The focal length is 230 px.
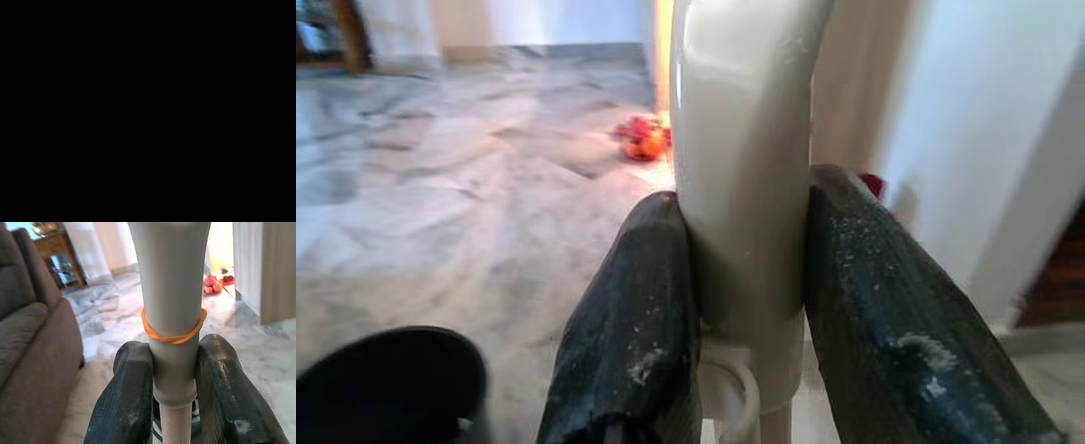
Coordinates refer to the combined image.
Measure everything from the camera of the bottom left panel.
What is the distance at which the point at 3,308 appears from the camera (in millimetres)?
969

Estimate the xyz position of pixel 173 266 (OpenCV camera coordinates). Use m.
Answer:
(0.007, -0.019, 0.064)

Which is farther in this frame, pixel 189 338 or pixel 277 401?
pixel 277 401

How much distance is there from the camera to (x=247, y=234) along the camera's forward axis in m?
1.25

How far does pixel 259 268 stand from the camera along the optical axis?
1188 mm

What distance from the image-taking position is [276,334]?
1235 mm

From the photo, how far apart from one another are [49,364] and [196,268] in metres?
0.99

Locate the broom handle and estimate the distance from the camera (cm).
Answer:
[172,315], 7.3 cm

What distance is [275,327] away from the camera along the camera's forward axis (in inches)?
50.48

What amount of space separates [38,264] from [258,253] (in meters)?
1.11

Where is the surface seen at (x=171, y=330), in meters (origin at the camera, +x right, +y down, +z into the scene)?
(0.008, -0.001, 0.077)

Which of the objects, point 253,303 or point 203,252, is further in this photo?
point 253,303

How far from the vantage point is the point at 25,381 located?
843mm

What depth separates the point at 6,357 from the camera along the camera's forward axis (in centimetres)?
83.2

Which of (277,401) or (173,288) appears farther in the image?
(277,401)

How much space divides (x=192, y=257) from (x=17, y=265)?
1.11 m

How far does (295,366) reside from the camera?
3.320 ft

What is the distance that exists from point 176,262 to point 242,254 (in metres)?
1.51
